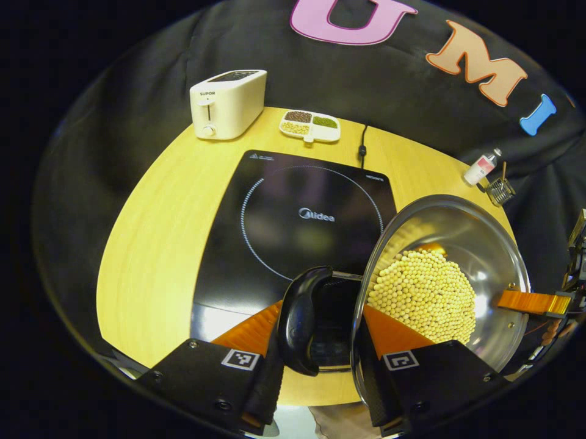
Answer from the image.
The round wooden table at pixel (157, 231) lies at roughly 266 mm from the camera.
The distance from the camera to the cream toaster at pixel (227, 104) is 304 mm.
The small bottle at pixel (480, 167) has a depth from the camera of 362 mm.
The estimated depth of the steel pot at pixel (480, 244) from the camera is 152 mm.
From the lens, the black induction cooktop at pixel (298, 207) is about 266 mm away.
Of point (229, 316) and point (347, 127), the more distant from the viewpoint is point (347, 127).
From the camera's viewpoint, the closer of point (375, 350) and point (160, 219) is point (375, 350).
